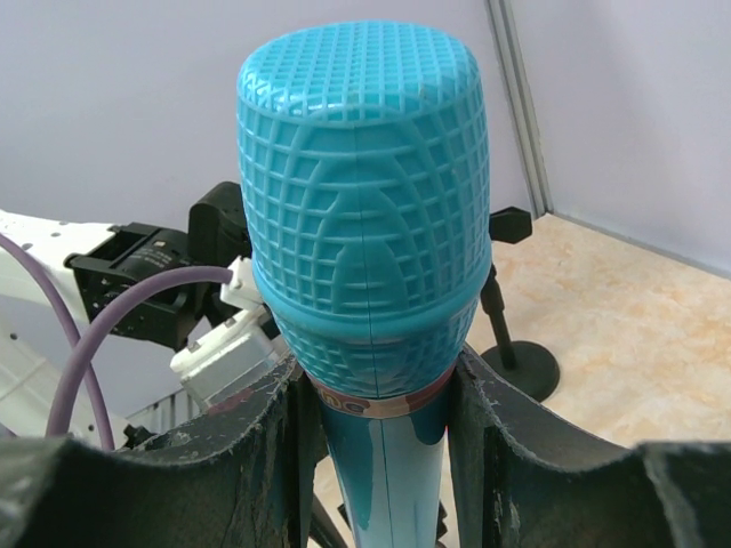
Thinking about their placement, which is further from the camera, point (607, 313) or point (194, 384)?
point (607, 313)

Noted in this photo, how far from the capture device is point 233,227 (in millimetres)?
296

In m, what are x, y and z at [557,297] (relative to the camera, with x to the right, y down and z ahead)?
(0.283, 0.034, 0.706)

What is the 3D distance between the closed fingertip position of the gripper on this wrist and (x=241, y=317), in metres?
0.106

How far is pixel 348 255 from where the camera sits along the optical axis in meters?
0.076

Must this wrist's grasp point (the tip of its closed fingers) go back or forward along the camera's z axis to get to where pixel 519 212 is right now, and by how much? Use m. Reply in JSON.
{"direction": "forward", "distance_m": 0.332}

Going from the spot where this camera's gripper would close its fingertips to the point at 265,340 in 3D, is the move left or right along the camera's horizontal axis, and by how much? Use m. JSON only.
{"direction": "left", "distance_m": 0.052}

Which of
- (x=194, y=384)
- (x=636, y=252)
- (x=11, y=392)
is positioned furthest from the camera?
(x=636, y=252)

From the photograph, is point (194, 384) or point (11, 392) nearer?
point (194, 384)

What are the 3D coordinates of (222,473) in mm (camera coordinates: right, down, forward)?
(-17, 24, 59)

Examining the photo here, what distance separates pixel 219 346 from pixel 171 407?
68.3 centimetres

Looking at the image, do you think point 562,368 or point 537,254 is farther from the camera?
point 537,254

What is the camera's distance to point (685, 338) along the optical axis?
1.810 feet

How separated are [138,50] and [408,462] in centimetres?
72.3

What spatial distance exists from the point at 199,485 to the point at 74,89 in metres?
0.758

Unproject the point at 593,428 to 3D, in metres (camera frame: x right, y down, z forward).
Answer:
(0.240, 0.163, 0.502)

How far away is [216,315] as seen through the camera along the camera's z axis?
0.352 m

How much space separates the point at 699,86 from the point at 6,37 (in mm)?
837

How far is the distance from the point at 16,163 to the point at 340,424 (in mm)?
740

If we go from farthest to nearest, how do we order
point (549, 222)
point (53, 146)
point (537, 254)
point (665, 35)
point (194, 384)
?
point (549, 222)
point (537, 254)
point (53, 146)
point (665, 35)
point (194, 384)

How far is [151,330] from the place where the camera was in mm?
339

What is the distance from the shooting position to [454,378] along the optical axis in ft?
0.383

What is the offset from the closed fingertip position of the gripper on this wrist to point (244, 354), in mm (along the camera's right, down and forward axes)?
(-60, 15, 79)

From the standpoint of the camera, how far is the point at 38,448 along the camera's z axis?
0.036 meters

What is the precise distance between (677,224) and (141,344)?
84.6 cm

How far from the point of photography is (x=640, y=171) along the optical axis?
2.325 ft

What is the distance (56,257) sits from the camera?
347 millimetres
